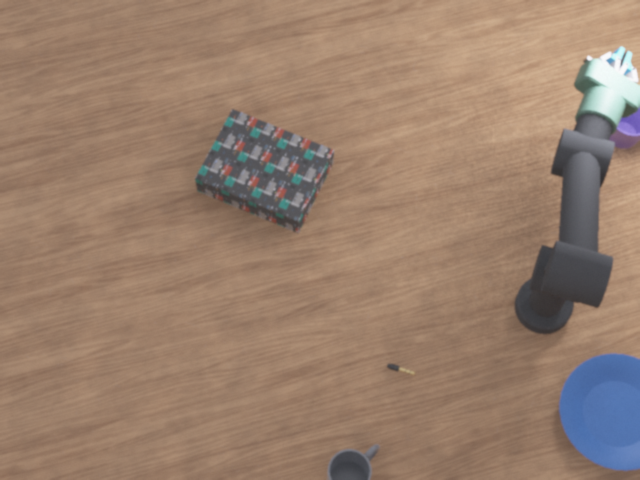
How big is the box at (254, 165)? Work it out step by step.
True span ≈ 21.9 cm
Edge pixels: (211, 147), (318, 192)
Apparent span = √((318 − 211)² + (192 − 147)²) = 116 px
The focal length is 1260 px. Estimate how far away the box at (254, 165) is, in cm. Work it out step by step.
Depth = focal length × true span ÷ apparent span = 1260 × 21.9 ÷ 116 = 237.9 cm
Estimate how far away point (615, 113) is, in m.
2.10
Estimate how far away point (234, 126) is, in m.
2.38
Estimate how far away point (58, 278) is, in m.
2.32
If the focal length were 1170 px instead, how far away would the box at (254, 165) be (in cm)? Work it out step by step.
Depth = focal length × true span ÷ apparent span = 1170 × 21.9 ÷ 116 = 220.9 cm
